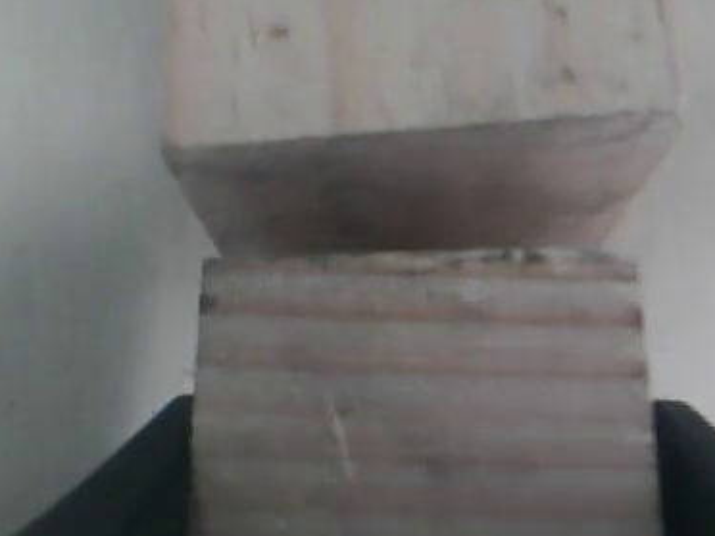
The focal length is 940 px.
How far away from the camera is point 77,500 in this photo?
0.094 metres

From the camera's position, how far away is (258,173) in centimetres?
11.2

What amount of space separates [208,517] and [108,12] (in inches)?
4.51

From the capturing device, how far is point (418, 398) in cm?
10.0

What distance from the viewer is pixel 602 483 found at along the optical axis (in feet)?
0.318

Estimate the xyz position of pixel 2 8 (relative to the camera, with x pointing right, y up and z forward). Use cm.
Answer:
(-6.7, 4.9, 18.3)

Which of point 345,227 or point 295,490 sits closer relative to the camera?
point 295,490

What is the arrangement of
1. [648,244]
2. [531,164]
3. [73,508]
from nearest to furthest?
[73,508] < [531,164] < [648,244]

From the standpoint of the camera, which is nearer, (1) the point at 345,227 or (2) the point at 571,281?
(2) the point at 571,281

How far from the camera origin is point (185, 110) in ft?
0.352

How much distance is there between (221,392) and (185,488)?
11 mm

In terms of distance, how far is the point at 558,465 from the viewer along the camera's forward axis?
9.7 centimetres

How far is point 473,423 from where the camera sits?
0.099m

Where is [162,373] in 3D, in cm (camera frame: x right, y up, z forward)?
(-3.2, -1.7, 16.1)

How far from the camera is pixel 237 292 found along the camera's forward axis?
105 mm

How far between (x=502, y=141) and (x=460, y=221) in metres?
0.021

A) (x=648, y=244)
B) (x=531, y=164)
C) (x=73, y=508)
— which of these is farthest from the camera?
(x=648, y=244)

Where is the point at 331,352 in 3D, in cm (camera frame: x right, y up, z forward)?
(-0.3, -0.9, 10.2)

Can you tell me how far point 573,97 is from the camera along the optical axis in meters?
0.105

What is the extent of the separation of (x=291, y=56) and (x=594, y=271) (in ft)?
0.138

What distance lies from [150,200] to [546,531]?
0.100 m
